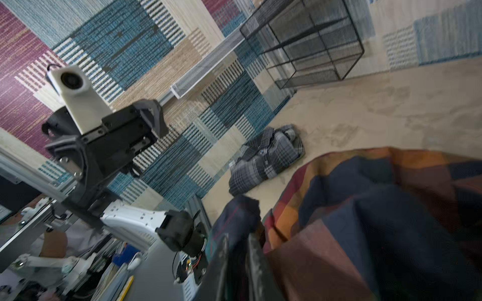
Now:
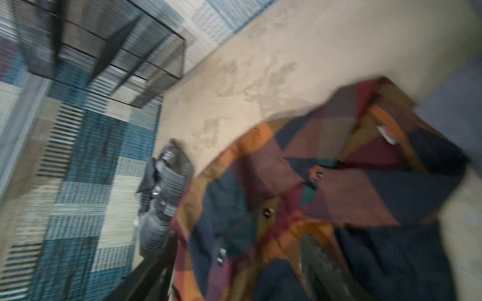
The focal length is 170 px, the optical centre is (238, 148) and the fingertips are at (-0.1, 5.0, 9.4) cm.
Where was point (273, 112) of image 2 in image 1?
[441, 148]
